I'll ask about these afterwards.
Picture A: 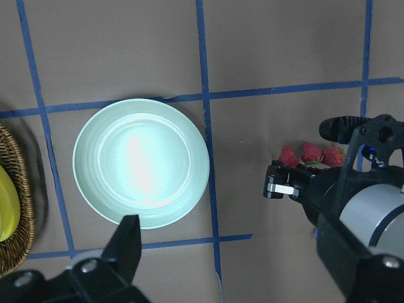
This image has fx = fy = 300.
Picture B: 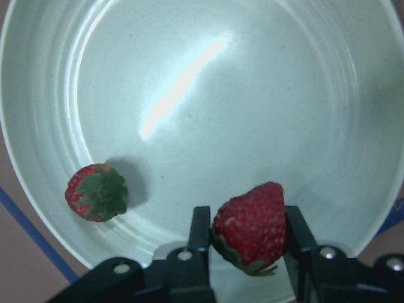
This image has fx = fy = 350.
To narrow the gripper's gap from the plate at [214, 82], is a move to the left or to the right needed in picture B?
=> Left
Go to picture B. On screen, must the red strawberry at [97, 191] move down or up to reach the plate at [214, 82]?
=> Up
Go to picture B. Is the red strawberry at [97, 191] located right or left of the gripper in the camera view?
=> Left
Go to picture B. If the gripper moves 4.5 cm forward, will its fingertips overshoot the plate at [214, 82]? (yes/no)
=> Yes
